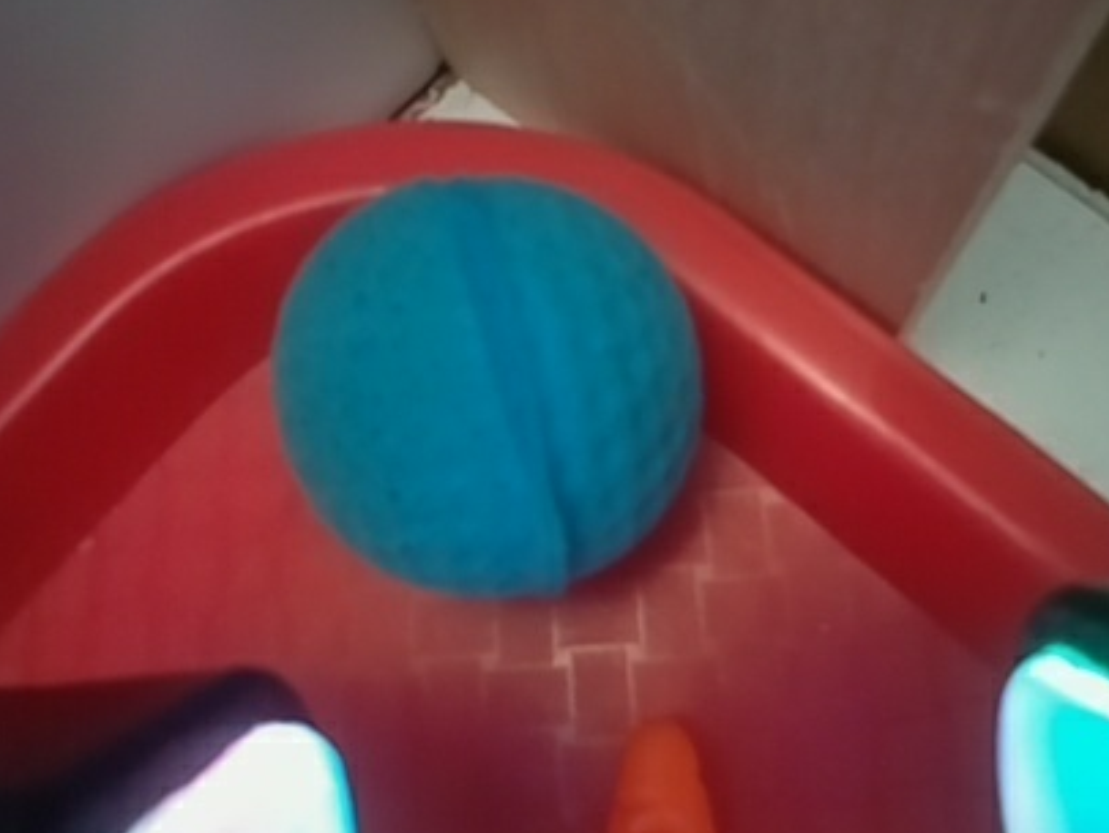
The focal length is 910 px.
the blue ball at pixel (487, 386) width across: 0.036 m.
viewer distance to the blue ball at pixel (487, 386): 0.068 m.
